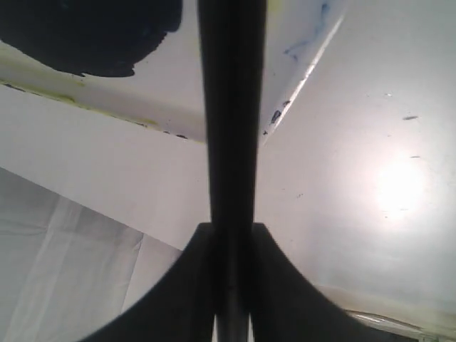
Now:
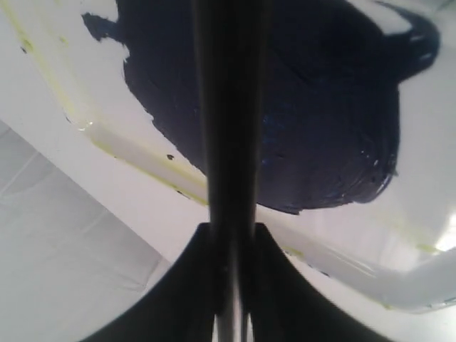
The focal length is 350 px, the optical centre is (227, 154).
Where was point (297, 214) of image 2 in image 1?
[134, 74]
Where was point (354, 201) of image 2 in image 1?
[168, 32]
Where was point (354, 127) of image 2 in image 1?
out of view
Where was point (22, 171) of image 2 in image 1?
out of view
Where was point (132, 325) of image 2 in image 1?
on the gripper
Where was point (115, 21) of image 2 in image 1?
out of view
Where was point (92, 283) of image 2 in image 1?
out of view
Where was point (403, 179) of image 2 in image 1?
out of view
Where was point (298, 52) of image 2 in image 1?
out of view
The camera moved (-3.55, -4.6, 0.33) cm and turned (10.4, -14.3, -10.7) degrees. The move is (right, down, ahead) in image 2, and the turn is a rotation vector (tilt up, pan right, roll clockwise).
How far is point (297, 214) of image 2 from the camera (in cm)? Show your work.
In image 1: (134, 74)
Lens distortion: small
Corrected for the turn = (134, 74) rotated by (-10.4, 14.3, 10.7) degrees = (234, 133)
Shift in y = 133 − 214 = -81 px
Pixels from centre = 133 − 154 = -21 px
Depth = (focal length × move down − pixels from centre × move ahead) / shift = (350 × (-4.6) − (-21) × 0.33) / (-81) = (-1610 − (-6.93)) / (-81) = -1603.07 / (-81) = 19.8 cm
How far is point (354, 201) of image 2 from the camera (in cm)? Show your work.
In image 1: (168, 32)
Lens distortion: small
Corrected for the turn = (168, 32) rotated by (-10.4, 14.3, 10.7) degrees = (273, 100)
Shift in y = 100 − 201 = -101 px
Pixels from centre = 100 − 154 = -54 px
Depth = (focal length × move down − pixels from centre × move ahead) / shift = (350 × (-4.6) − (-54) × 0.33) / (-101) = (-1610 − (-17.82)) / (-101) = -1592.18 / (-101) = 15.8 cm
